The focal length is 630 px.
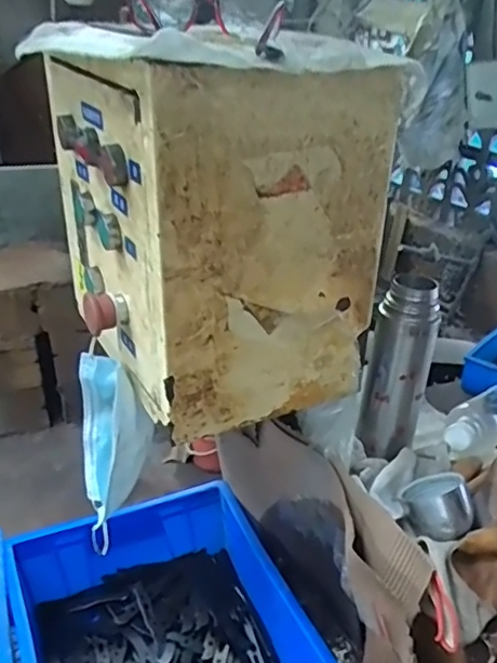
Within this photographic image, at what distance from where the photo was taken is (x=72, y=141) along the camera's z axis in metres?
0.555

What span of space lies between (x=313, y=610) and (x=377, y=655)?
209mm

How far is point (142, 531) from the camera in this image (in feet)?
2.789

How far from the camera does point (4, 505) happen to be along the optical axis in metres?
2.015

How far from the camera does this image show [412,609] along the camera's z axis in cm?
51.2

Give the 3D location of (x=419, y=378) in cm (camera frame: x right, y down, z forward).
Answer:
(18.3, 5.0, 66.0)

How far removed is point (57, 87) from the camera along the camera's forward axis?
58.8 centimetres

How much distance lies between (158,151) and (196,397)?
196 millimetres

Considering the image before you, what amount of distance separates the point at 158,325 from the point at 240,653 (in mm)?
482

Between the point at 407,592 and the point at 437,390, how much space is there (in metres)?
0.508

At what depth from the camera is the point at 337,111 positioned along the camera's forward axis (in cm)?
47.1

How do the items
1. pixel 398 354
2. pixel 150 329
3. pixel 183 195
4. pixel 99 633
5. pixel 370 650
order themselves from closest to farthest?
pixel 183 195 < pixel 150 329 < pixel 370 650 < pixel 398 354 < pixel 99 633

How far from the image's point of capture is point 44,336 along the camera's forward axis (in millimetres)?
2197

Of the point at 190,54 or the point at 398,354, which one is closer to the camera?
the point at 190,54

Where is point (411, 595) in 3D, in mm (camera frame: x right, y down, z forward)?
(138, 224, 511)

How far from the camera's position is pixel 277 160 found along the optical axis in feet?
1.521

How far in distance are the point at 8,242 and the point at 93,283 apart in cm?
192.8

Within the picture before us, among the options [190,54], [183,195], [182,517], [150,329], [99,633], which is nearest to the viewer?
[190,54]

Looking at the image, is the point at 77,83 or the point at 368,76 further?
the point at 77,83

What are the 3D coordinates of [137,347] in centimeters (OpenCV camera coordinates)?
(-9.6, 1.5, 55.4)

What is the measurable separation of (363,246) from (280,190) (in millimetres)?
97

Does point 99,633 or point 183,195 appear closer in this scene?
point 183,195

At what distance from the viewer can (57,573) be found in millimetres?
831
